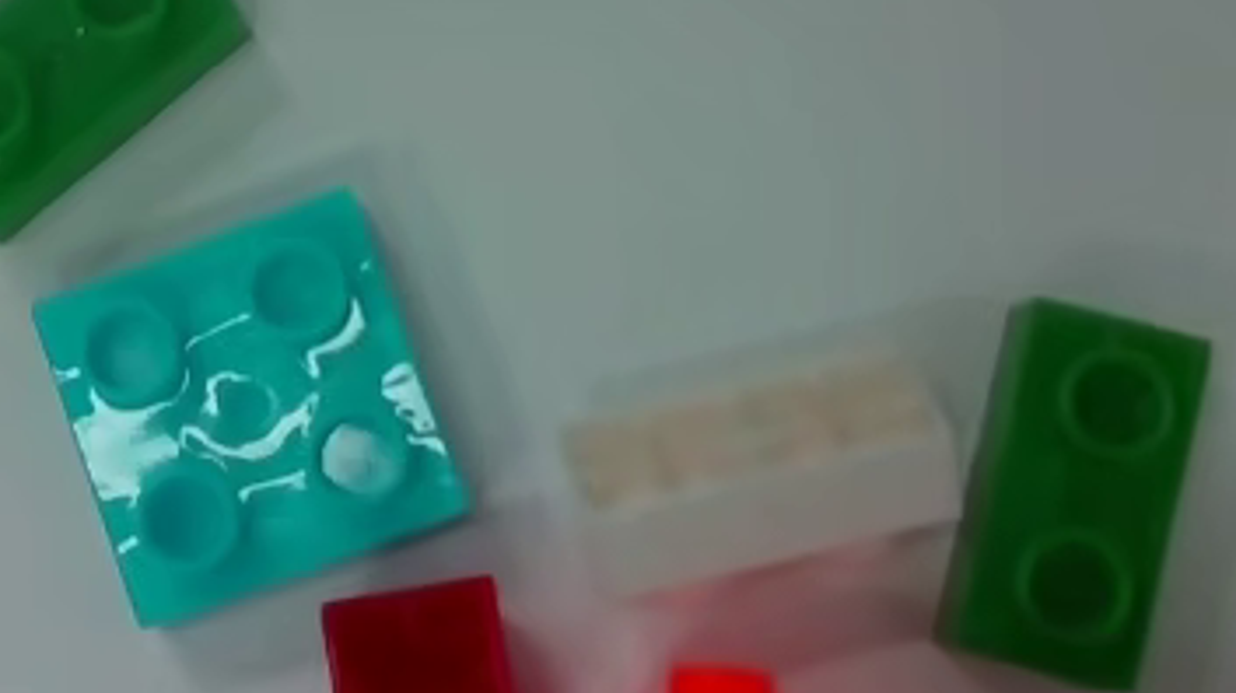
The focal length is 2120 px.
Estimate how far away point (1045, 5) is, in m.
0.20
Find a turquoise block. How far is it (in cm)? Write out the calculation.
Position in the image: (243, 390)
Endpoints: (191, 246), (307, 572)
Apparent span = √((307 − 191)² + (572 − 246)²) = 346 px
Physical span ≈ 3.1 cm
Distance = focal length × physical span ÷ apparent span = 2120 × 3.1 ÷ 346 = 19.0 cm
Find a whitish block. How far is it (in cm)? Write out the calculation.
Position in the image: (709, 481)
Endpoints: (578, 511), (947, 426)
Apparent span = √((947 − 578)² + (511 − 426)²) = 379 px
Physical span ≈ 3.2 cm
Distance = focal length × physical span ÷ apparent span = 2120 × 3.2 ÷ 379 = 17.9 cm
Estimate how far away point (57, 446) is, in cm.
19.7
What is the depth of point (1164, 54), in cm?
19.6
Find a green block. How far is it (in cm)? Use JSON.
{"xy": [71, 61], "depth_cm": 19.3}
